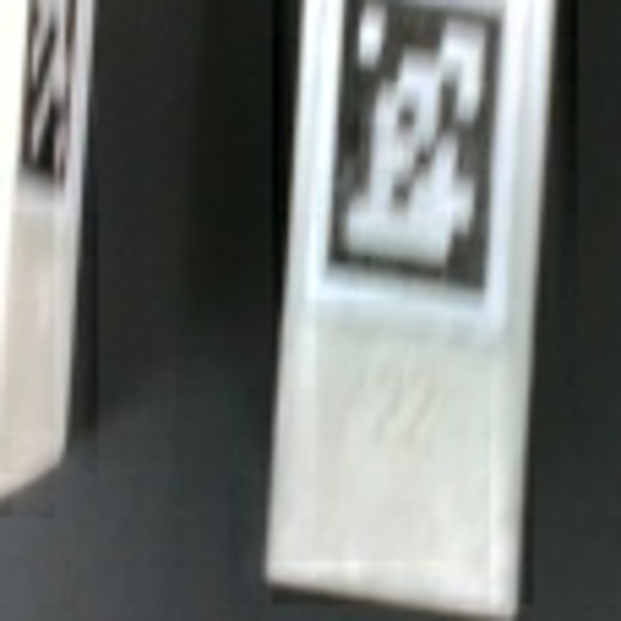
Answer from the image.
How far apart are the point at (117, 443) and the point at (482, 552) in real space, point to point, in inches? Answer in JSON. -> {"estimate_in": 2.3}
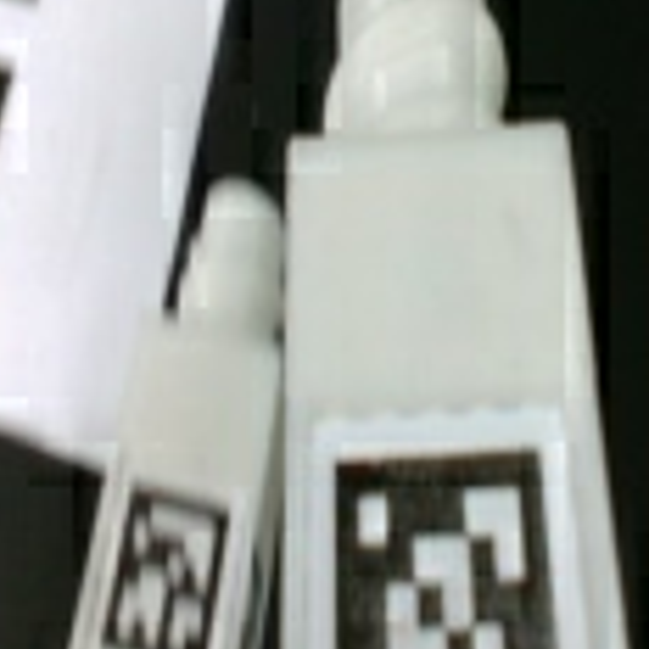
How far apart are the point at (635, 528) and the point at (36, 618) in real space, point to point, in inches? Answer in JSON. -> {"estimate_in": 5.3}
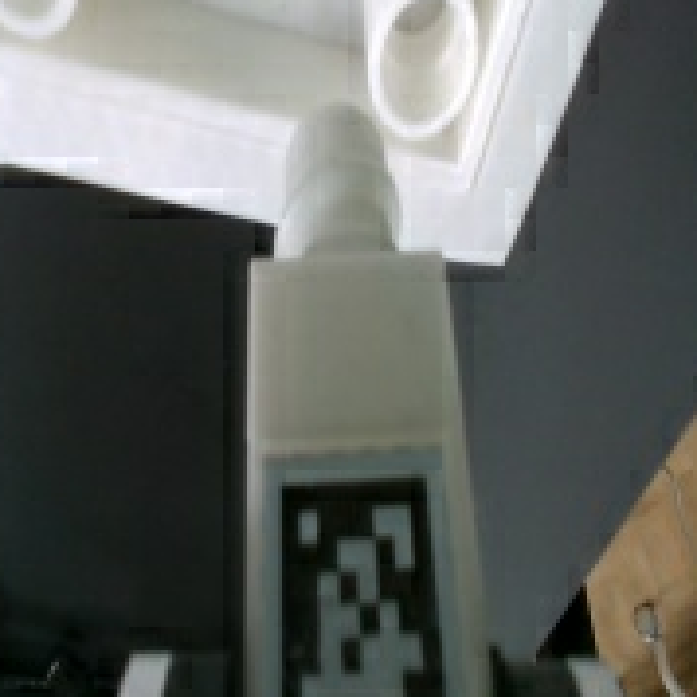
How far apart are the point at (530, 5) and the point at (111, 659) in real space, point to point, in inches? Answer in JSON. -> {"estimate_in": 14.6}
